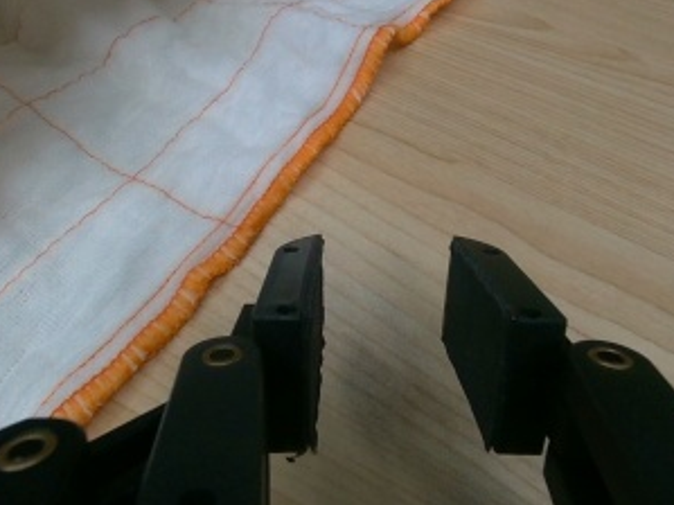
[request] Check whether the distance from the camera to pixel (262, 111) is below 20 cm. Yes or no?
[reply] yes
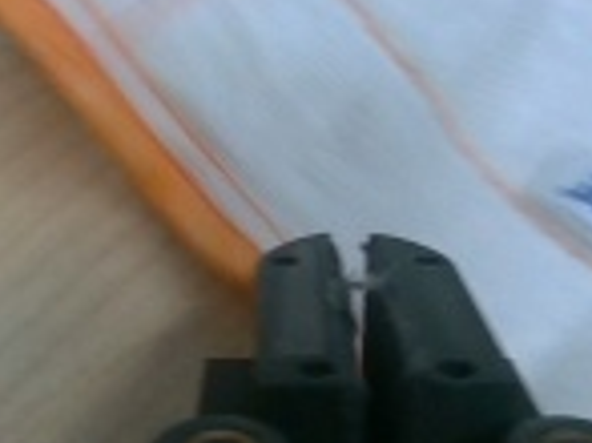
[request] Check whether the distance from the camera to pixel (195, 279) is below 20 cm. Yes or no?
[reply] yes
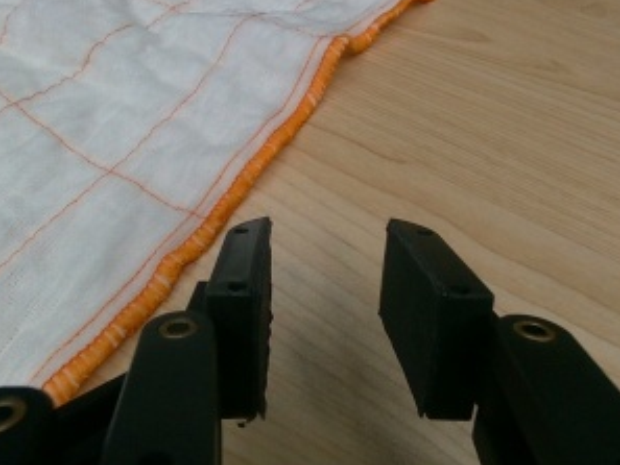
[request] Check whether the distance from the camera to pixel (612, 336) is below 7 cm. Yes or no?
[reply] no
